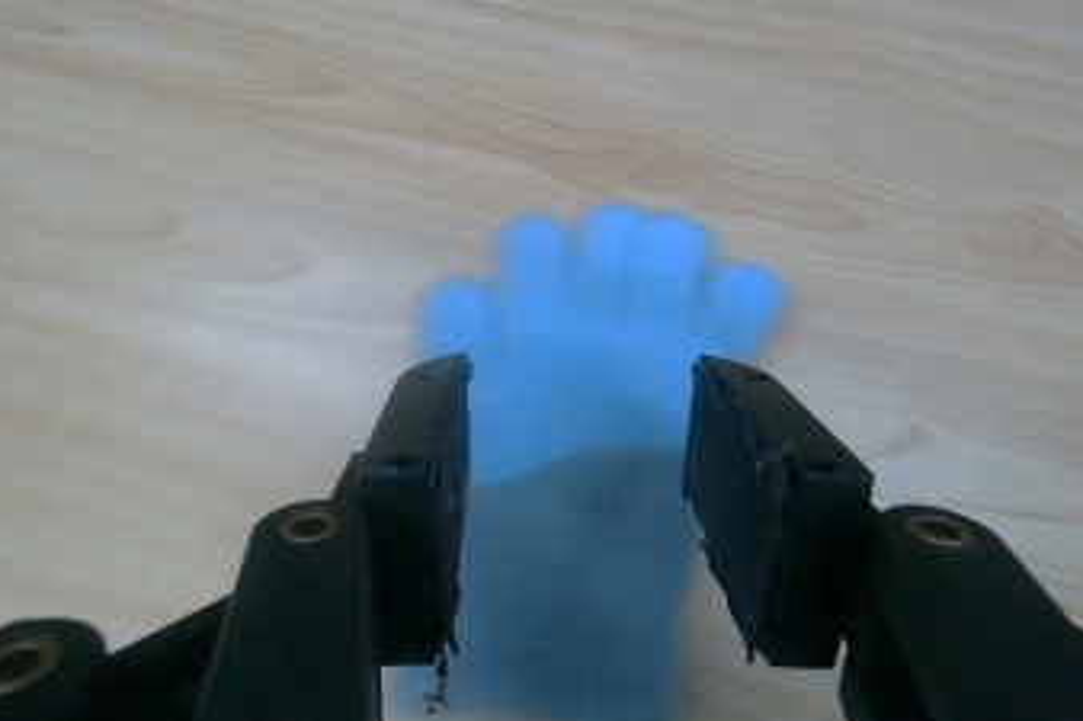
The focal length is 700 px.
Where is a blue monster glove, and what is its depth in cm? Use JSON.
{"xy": [610, 302], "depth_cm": 17.1}
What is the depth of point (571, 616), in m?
0.146
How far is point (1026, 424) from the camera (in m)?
0.170
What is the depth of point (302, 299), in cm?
19.1
